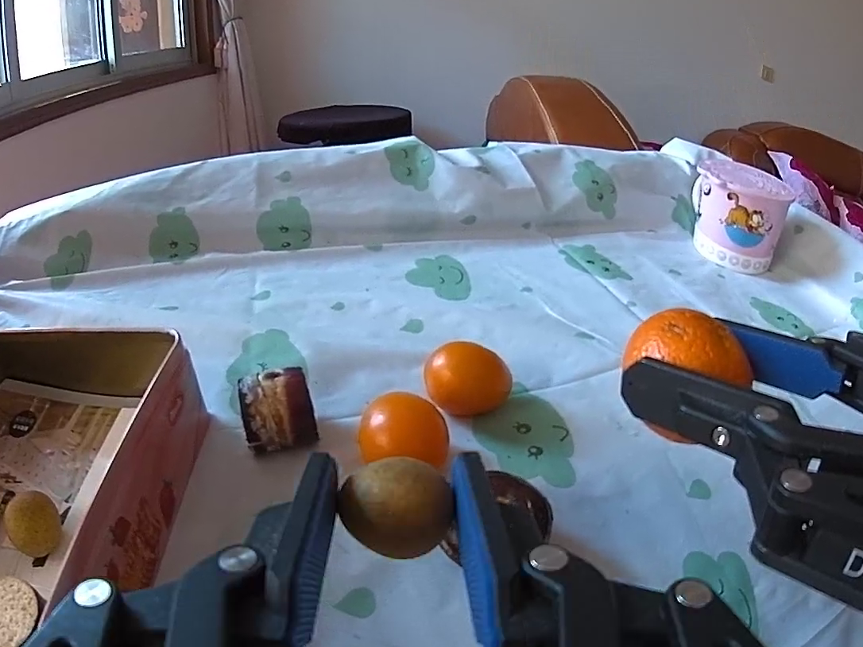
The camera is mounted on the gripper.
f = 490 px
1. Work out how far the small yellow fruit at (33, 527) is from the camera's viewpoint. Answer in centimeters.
Approximately 13.8 cm.
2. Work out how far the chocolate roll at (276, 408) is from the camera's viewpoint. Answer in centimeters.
Approximately 18.8 cm.
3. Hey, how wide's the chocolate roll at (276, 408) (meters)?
Approximately 0.029 m.
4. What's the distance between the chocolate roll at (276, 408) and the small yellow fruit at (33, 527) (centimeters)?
Approximately 11.2 cm.
